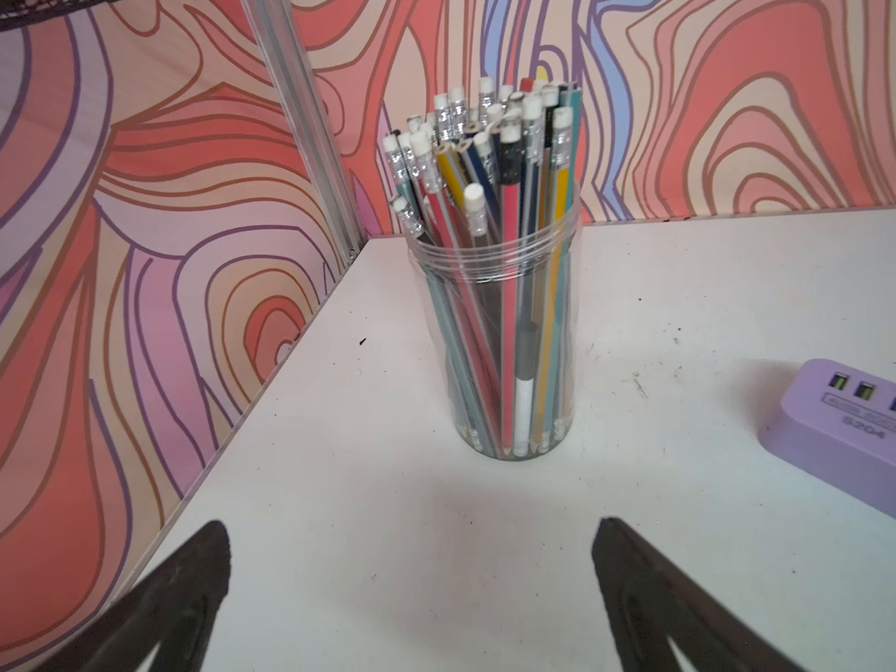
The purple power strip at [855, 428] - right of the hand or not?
yes
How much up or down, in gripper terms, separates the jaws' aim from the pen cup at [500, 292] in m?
Target offset 0.03 metres up.
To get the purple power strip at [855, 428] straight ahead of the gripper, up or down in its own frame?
You'd move down.
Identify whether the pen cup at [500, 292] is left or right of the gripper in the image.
Right.
